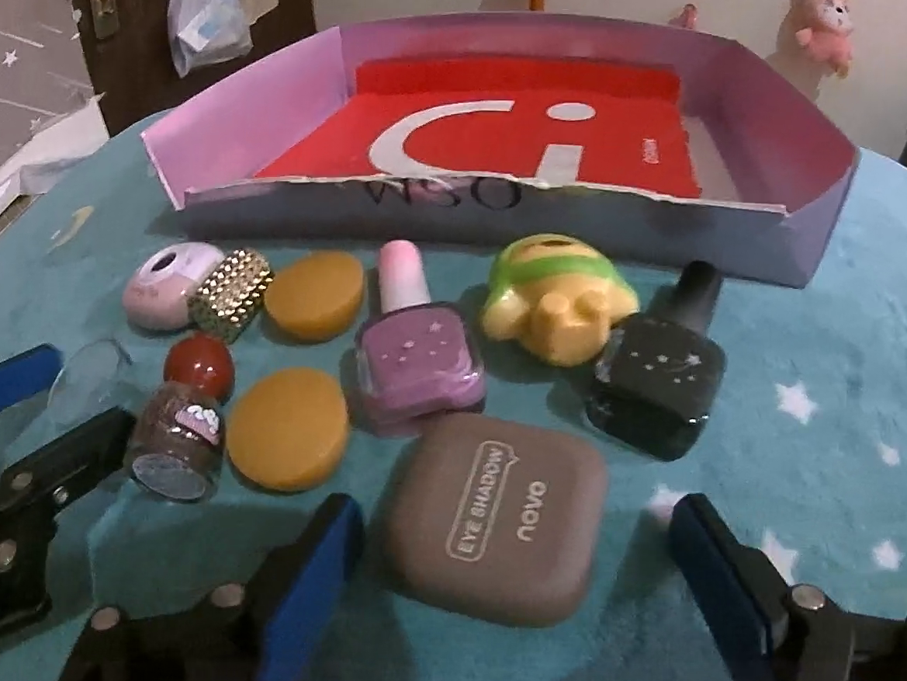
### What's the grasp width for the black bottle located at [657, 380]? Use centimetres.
3.4 cm

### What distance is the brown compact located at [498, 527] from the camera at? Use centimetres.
10.0 cm

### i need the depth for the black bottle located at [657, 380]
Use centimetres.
12.3 cm

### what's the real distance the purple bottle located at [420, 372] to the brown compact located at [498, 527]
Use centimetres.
4.9 cm

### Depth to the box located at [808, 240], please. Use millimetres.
155 mm

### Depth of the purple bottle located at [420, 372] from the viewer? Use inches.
5.0 in

